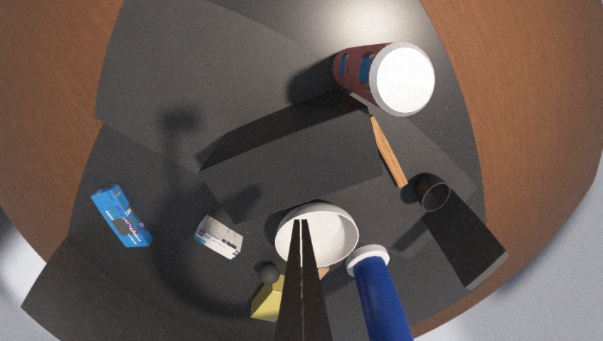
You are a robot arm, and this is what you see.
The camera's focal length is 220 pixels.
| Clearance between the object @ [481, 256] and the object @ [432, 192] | 1.5 inches |
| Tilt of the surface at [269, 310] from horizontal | 0° |
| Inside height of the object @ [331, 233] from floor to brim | 1.6 inches |
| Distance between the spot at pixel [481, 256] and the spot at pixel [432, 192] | 5.5 inches |
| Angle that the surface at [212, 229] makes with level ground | 90° |
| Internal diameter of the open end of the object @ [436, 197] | 2.0 inches |
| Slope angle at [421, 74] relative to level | 0° |
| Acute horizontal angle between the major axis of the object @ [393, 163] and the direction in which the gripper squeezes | 55° |
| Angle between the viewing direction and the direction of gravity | 29° |
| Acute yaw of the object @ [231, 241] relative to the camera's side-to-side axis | 43° |
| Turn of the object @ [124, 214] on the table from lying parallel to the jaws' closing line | 79° |
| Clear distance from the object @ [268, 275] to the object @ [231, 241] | 2.6 inches |
